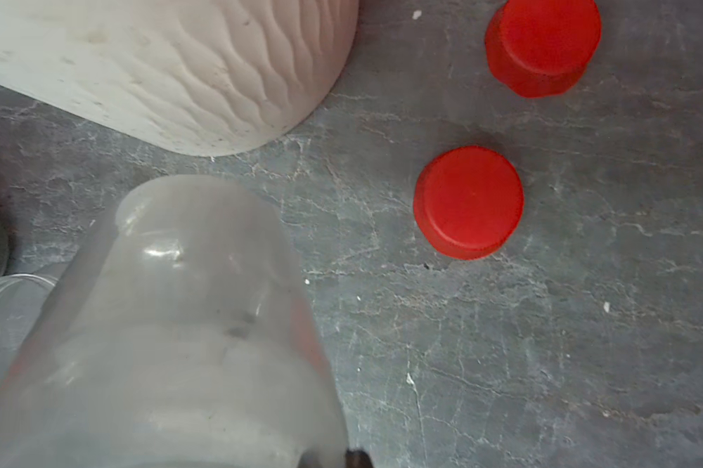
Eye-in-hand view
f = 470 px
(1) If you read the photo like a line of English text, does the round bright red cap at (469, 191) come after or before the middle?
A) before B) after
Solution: B
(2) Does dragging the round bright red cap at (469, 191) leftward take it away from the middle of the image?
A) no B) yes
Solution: A
